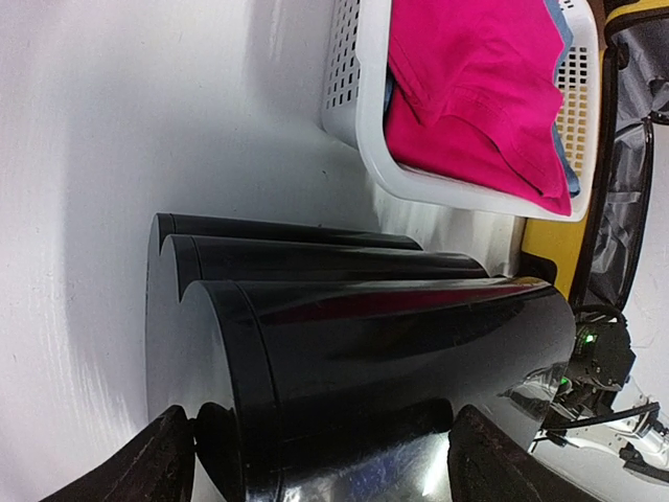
Checking the spot at pixel 517,269 against the spot at pixel 443,174, the farther from the camera turns out to be the spot at pixel 517,269.
In the real scene, the spot at pixel 517,269 and the spot at pixel 534,302 are separated by thirty-six centimetres, point to point.
The distance between the camera and the spot at pixel 534,302 comes out to fifteen centimetres.
Measured from the camera, the spot at pixel 115,135 is eighteen centimetres away.
The spot at pixel 497,294 and the spot at pixel 115,135 sit about twenty-two centimetres from each other.
The estimated depth of the spot at pixel 497,294 from the camera is fourteen centimetres.
The spot at pixel 416,374 appears at a camera distance of ten centimetres.
The distance between the lens and the spot at pixel 293,176 is twenty-five centimetres.
